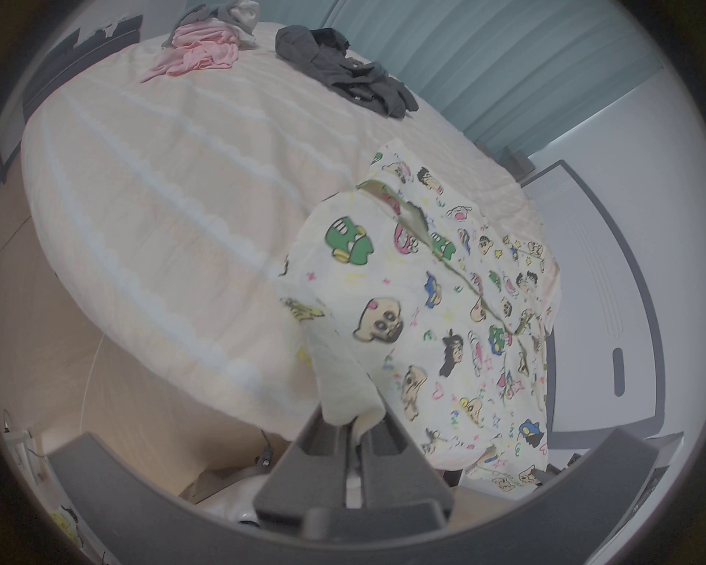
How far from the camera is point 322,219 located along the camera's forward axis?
6.69 inches

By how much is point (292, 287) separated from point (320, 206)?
8.2cm

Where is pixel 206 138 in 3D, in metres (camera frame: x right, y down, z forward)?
(-0.159, -0.160, 0.145)

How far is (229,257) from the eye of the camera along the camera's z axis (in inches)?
5.19

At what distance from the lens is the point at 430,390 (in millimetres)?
178

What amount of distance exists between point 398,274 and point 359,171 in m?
0.151

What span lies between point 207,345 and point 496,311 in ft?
1.350

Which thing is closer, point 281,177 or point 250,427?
point 250,427

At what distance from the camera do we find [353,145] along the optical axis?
0.811 ft

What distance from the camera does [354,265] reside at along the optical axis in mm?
177

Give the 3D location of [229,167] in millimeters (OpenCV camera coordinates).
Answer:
(-121, -114, 151)

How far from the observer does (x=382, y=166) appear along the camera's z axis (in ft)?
0.840

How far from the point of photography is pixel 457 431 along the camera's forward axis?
0.596 ft

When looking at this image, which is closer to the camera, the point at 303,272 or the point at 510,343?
the point at 303,272

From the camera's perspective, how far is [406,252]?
219 mm

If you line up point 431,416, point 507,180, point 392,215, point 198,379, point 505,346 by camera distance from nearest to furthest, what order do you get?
point 198,379, point 431,416, point 392,215, point 505,346, point 507,180

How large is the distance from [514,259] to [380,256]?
1.478 feet

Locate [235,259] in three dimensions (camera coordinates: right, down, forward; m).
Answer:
(-0.090, -0.019, 0.134)

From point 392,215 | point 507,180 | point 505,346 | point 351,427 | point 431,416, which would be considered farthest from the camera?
point 507,180

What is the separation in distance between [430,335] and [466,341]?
77 mm

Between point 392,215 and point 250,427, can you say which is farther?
point 392,215

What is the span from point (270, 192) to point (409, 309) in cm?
18.3

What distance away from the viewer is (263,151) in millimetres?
174
